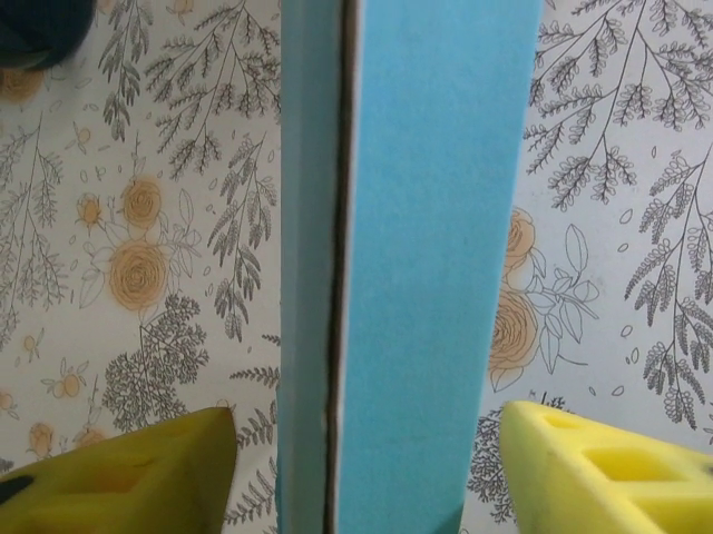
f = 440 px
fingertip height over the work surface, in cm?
10.9

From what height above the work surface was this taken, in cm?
20.2

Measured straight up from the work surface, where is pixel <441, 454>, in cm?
13.8

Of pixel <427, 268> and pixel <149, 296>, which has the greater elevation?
pixel <427, 268>

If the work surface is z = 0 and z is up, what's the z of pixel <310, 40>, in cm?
15.4

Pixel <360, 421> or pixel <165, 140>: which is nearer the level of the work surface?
pixel <165, 140>

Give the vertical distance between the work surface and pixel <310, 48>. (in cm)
15.4

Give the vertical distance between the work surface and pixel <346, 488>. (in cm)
14.4

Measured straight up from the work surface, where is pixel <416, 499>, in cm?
13.8

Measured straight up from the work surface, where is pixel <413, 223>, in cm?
14.7

